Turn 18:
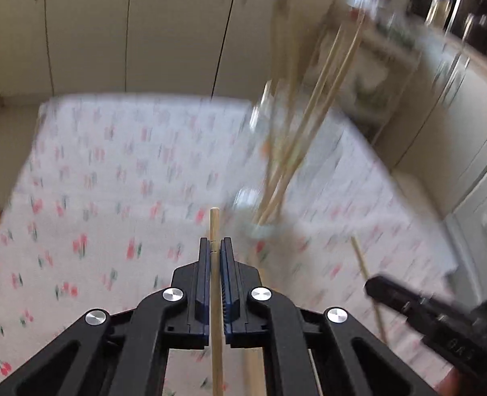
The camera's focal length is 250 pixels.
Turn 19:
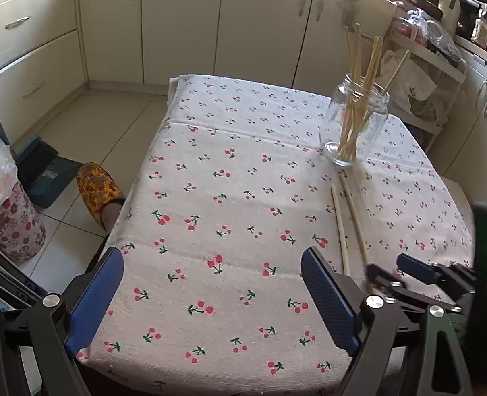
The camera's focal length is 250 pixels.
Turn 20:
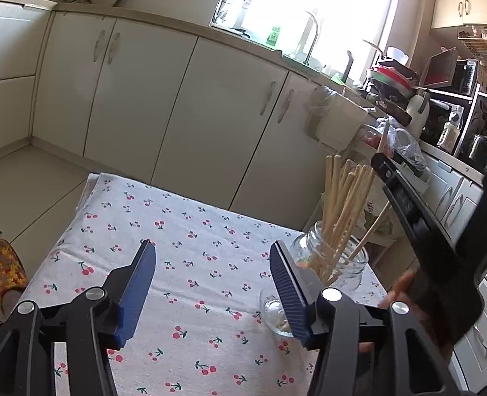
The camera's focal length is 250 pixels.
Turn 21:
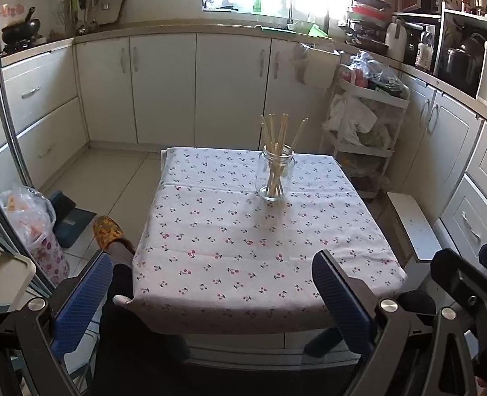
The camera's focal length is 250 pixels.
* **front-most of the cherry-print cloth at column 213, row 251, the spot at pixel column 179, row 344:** The cherry-print cloth at column 213, row 251
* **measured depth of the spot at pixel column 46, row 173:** 102.5 cm
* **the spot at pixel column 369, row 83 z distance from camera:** 94.3 cm
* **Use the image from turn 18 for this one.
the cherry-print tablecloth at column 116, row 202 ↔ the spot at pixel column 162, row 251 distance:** 6.6 cm
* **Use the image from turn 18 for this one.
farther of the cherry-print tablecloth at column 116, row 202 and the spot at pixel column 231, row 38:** The spot at pixel column 231, row 38
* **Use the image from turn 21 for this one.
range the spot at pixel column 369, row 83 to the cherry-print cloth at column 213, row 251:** 101.6 cm
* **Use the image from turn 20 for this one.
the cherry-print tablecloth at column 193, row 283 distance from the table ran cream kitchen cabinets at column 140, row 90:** 88.6 cm
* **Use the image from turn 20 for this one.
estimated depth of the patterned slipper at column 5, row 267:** 37.8 cm
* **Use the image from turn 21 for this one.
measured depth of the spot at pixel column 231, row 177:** 64.3 cm
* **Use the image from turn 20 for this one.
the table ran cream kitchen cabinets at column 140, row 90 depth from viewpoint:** 87.6 cm
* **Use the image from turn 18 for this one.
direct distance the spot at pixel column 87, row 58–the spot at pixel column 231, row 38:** 58.9 cm
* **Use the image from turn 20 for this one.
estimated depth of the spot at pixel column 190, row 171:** 104.8 cm
